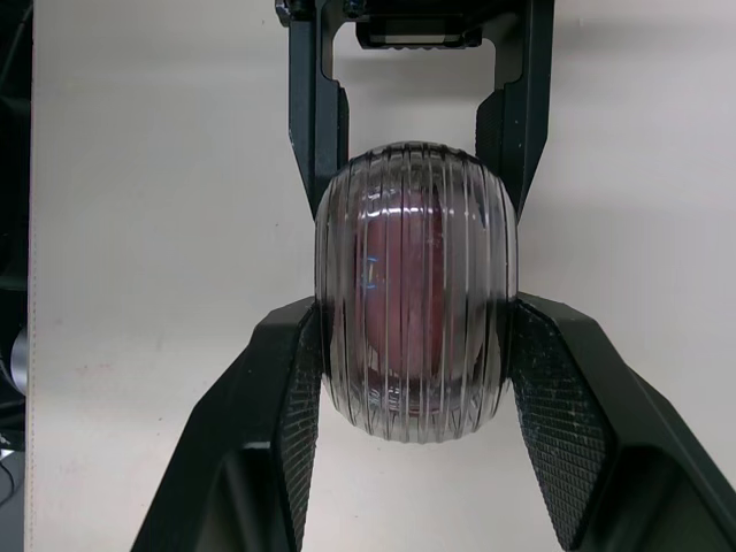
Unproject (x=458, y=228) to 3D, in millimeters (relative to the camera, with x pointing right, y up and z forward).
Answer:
(16, 9, 86)

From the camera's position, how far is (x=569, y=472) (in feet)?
0.222

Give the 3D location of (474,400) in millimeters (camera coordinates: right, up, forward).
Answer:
(20, -26, 90)

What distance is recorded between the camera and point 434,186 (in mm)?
88

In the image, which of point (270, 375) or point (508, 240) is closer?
point (270, 375)

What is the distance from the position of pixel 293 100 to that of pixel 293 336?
72 mm

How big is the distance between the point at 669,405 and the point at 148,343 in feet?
0.673

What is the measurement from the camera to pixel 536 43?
0.113 metres

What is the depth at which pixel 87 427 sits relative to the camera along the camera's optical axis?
209 millimetres

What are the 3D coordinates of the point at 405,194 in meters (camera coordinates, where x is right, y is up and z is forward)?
(0.006, 0.015, 0.087)

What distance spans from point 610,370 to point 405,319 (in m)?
0.035

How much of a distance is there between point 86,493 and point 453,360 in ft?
0.715

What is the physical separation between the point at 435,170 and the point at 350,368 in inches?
1.71

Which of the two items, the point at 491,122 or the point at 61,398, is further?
the point at 61,398

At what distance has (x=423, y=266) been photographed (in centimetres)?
8.4

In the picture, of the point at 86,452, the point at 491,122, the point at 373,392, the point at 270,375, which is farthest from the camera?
the point at 86,452

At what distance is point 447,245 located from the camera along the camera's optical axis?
0.278 feet

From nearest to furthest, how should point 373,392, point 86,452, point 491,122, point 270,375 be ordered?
point 270,375
point 373,392
point 491,122
point 86,452

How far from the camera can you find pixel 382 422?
9.3cm

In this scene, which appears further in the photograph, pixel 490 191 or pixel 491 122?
pixel 491 122

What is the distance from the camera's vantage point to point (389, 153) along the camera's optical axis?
97 mm

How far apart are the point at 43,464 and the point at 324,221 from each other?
0.216 m

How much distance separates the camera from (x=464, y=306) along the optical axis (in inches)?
3.36
